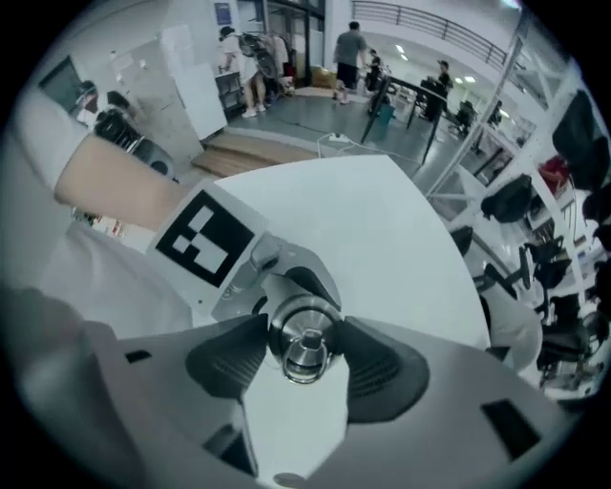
How far away from the viewer does the surface at (214,240) sit?
9.0 centimeters
I'd like to know which is nearer the camera: the surface at (382,157) or the surface at (349,314).
the surface at (349,314)
How far are the surface at (382,157) and the surface at (418,298) from each other?
43.9 centimeters
depth from camera for the surface at (427,243)
27.3 centimeters
Depth-wise, how much farther is the surface at (418,298) than the surface at (248,247)?
11.7 centimeters
How far apart, point to point, are the surface at (299,236) and the surface at (214,240)?
19.4 centimeters
